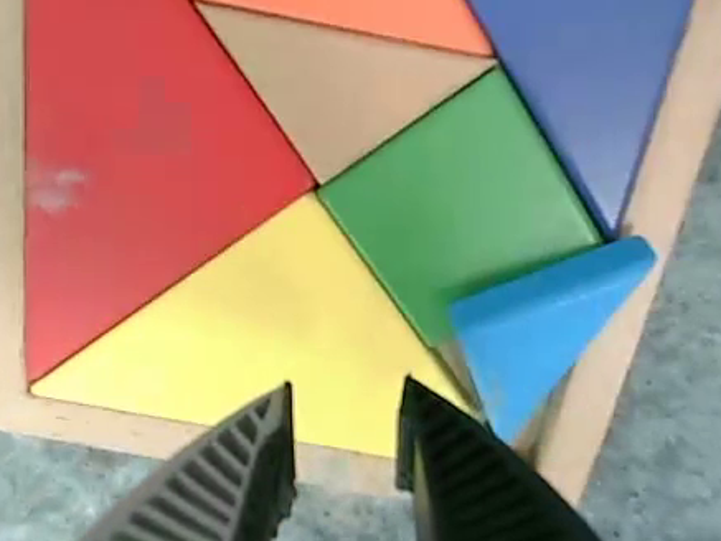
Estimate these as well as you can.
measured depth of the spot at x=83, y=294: 137 millimeters
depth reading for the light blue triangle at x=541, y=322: 124 millimeters
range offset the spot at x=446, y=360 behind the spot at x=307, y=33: 24 millimeters
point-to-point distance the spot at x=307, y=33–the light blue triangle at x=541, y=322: 59 millimeters
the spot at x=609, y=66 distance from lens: 113 millimeters
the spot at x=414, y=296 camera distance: 130 millimeters
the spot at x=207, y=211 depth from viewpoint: 129 millimeters
